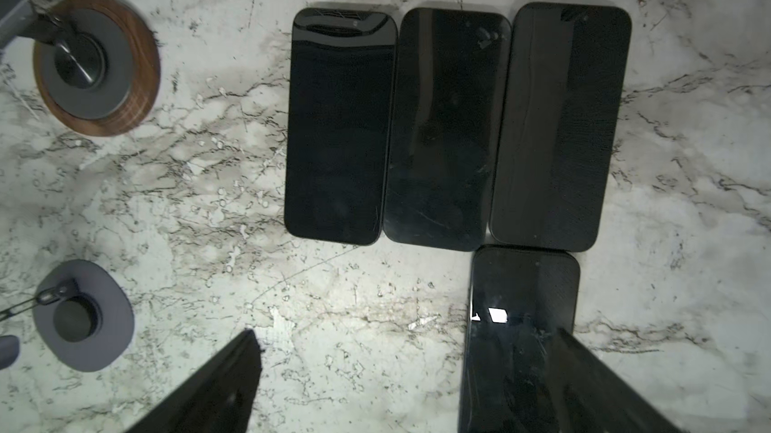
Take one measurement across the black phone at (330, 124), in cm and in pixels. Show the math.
True size: about 6.9 cm
Opposite edges: (288, 121), (388, 130)
Size in the image = sqrt((388 - 288)^2 + (130 - 121)^2) = 100 px
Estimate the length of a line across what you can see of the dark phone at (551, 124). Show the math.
True size: about 7.0 cm
Opposite edges: (503, 118), (614, 132)
Size in the image = sqrt((614 - 503)^2 + (132 - 118)^2) = 112 px
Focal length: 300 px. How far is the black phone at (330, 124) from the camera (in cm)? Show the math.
Depth = focal length * true size / size in the image = 300 * 6.9 / 100 = 20.7 cm
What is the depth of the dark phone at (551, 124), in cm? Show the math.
Depth = focal length * true size / size in the image = 300 * 7.0 / 112 = 18.8 cm
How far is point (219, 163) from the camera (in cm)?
22.3
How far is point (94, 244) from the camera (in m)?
0.236
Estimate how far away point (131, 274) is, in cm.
23.6
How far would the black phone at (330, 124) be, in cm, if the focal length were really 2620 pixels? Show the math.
Depth = focal length * true size / size in the image = 2620 * 6.9 / 100 = 180.8 cm
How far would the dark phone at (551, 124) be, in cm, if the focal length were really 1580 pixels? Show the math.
Depth = focal length * true size / size in the image = 1580 * 7.0 / 112 = 98.8 cm
